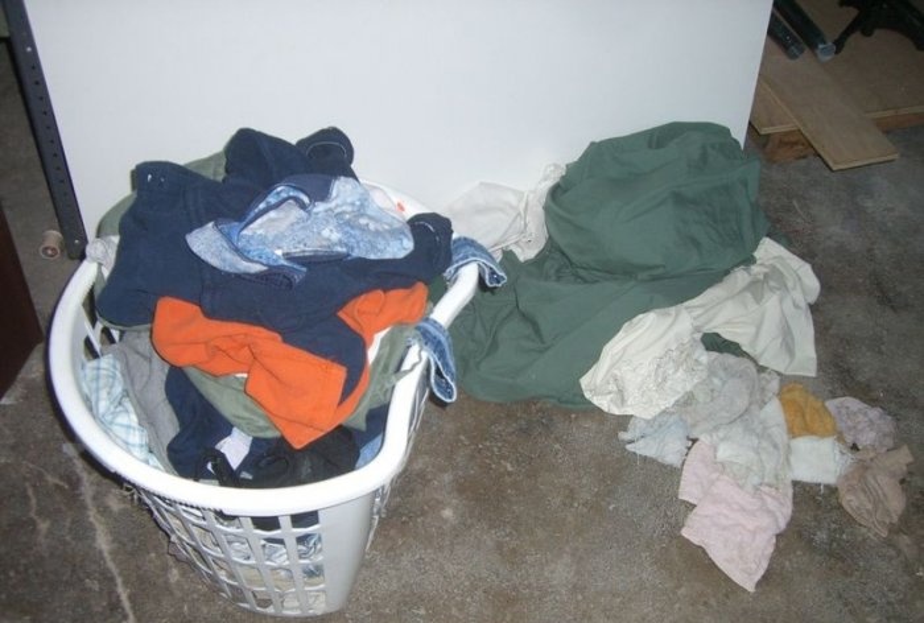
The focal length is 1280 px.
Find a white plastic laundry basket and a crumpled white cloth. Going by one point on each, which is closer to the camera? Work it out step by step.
White plastic laundry basket: at (255, 523), depth ≈ 175.1 cm
Crumpled white cloth: at (724, 312), depth ≈ 225.2 cm
Depths: 175.1 < 225.2
Answer: white plastic laundry basket
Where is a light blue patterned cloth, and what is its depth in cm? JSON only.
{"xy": [302, 230], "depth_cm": 168.7}
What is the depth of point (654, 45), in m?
2.15
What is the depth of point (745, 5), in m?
2.14
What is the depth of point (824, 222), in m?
2.60
